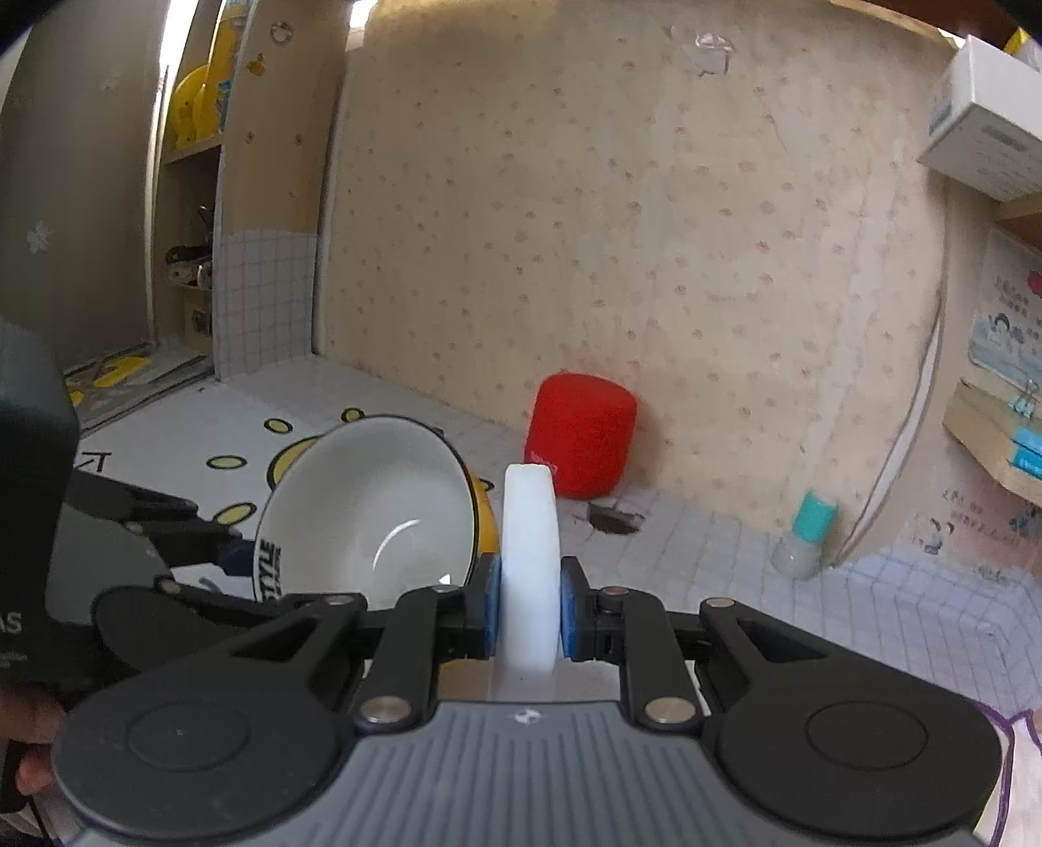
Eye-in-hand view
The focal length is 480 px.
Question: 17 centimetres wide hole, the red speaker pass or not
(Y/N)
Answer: Y.

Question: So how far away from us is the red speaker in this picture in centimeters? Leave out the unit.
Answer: 34.1

